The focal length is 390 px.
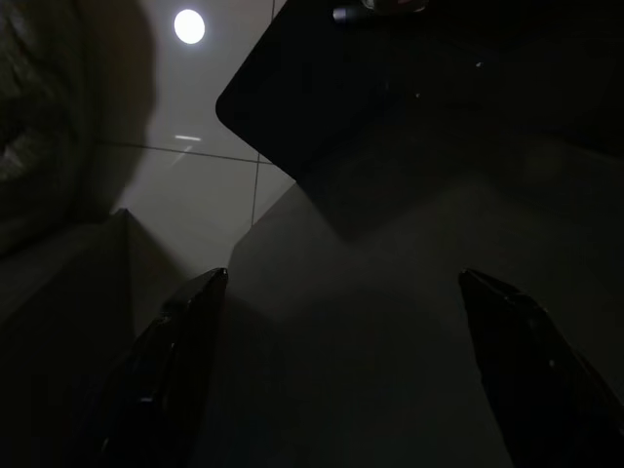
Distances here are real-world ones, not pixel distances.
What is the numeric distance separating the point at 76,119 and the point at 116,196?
1.080ft

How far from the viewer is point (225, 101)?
34.88 inches

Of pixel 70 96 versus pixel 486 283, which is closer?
pixel 486 283

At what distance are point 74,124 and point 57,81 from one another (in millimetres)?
82

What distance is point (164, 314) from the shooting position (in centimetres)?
8.3

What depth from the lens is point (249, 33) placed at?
2.726 feet

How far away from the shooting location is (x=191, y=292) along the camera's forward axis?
92 mm

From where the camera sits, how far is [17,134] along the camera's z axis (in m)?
0.555

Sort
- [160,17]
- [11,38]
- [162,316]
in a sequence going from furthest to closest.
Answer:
1. [160,17]
2. [11,38]
3. [162,316]

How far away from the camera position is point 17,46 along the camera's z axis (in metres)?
0.517

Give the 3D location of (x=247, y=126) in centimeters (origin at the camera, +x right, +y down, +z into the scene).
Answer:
(-15.8, -26.0, 91.8)

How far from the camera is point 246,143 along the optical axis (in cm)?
94.0

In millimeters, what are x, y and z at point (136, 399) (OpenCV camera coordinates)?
(-30, 27, 64)

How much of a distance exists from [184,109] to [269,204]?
30.3 centimetres

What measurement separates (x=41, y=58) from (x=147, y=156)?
0.374 meters

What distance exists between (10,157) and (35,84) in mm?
114

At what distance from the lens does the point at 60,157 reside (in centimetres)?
64.5

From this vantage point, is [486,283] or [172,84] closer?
[486,283]

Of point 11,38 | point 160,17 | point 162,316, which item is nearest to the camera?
point 162,316

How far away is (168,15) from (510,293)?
92.2cm

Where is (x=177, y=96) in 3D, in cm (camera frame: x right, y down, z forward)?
(-30.7, -31.6, 86.9)

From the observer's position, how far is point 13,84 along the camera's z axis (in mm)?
522

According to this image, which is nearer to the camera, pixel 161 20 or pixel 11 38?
pixel 11 38
